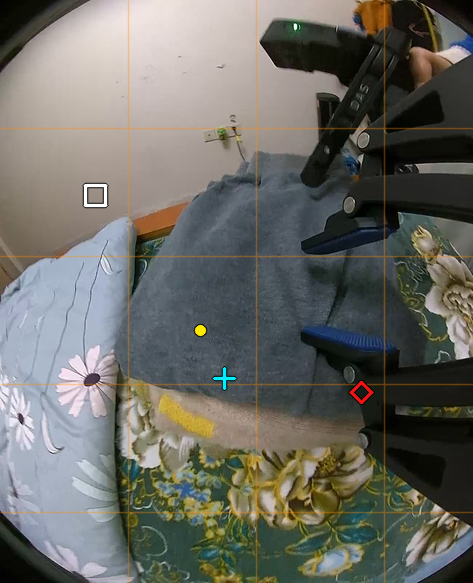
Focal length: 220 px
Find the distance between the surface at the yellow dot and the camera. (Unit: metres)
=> 0.115 m.
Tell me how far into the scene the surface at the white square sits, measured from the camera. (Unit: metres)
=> 1.350 m.
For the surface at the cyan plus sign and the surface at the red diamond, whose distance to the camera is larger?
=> The surface at the cyan plus sign.
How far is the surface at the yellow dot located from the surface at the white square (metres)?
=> 1.879 m.
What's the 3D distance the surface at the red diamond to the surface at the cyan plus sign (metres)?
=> 0.064 m.
